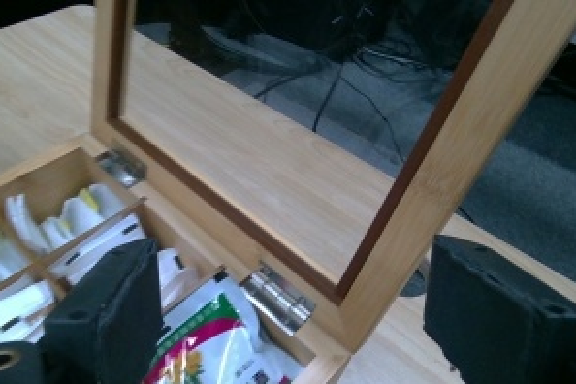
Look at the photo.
Input: Please estimate the real-world length of the hinge at pixel column 276, row 295, taking its longest visible dimension. Round it.
Output: My estimate is 4 centimetres.
Input: Would a 4.6 centimetres slot accommodate the hinge at pixel column 276, row 295 widthwise? Return a boolean.
Output: true
Input: How far does the camera sit from the lid at pixel column 344, row 241? Round it.
Output: 21 centimetres, roughly.
